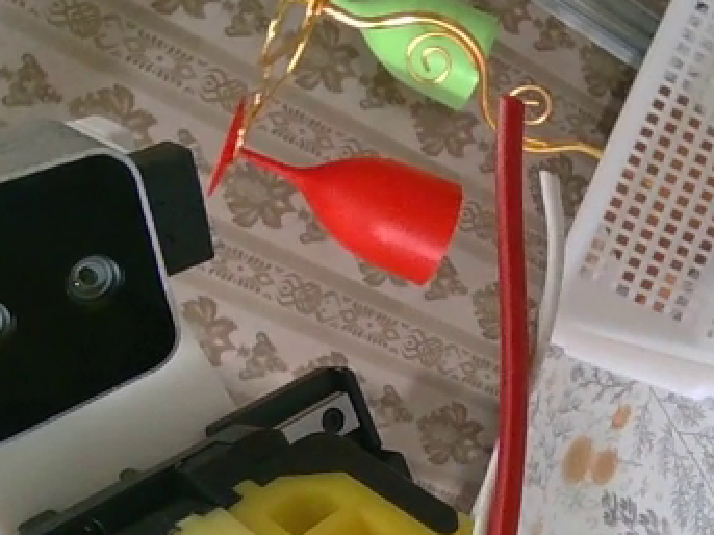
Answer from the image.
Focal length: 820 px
(1) Between the spot at (128, 105) and the spot at (561, 519), which is further from where the shot was taken?
Solution: The spot at (128, 105).
(2) How far do you reckon the spot at (561, 519) is from the spot at (175, 442) in cm?
Solution: 49.6cm.
(3) The spot at (354, 44) nearer to the lens than the spot at (673, 469)?
Solution: No.
(4) Depth estimate for the spot at (221, 519), please. In cm, please.
Solution: 13.2cm.
